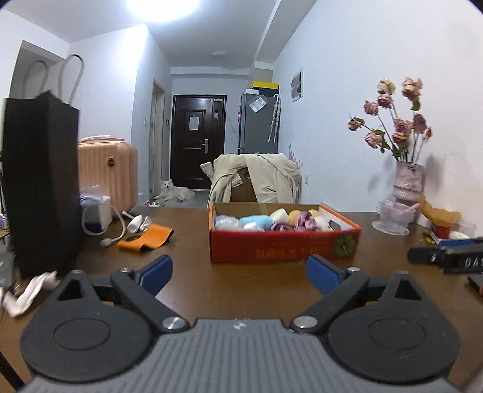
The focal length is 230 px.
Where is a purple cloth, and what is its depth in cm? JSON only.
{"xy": [305, 223], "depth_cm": 54.9}
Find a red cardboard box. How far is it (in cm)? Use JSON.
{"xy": [228, 246], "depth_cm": 41.4}
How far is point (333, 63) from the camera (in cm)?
138.5
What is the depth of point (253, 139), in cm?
312.2
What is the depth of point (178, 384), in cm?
3.5
